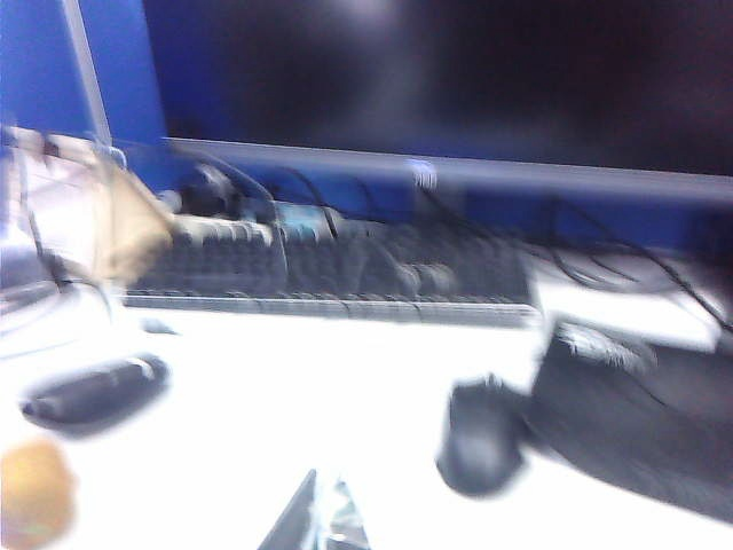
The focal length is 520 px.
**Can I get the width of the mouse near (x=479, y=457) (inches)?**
about 2.0 in

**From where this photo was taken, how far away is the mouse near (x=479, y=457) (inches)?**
about 13.6 in

